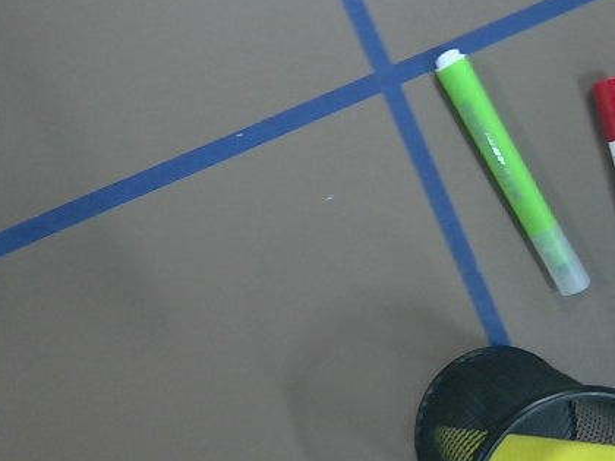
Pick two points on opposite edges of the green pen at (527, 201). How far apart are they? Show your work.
Real size ~ 13.3 cm
Edge pixels: (445, 53), (577, 291)
Size in the image = sqrt((577 - 445)**2 + (291 - 53)**2) = 272 px
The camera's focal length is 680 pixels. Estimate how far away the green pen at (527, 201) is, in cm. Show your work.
Depth = focal length * real size / size in the image = 680 * 13.3 / 272 = 33.2 cm
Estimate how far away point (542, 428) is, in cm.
32.8
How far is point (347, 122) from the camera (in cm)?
32.7
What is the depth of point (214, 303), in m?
0.317
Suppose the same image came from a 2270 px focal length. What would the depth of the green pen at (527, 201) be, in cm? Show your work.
Depth = focal length * real size / size in the image = 2270 * 13.3 / 272 = 111.0 cm
